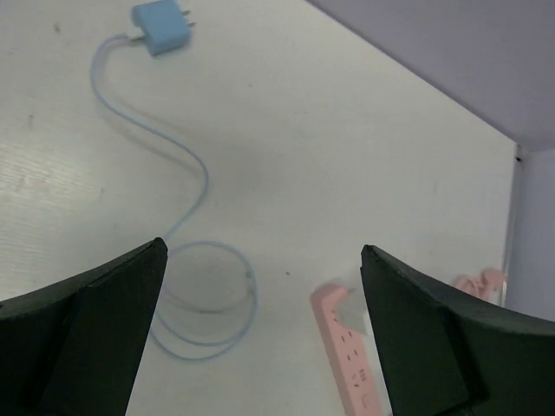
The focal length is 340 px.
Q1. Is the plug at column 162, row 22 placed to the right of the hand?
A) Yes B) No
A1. B

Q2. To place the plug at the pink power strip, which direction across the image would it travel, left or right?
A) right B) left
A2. A

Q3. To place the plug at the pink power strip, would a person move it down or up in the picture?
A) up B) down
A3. B

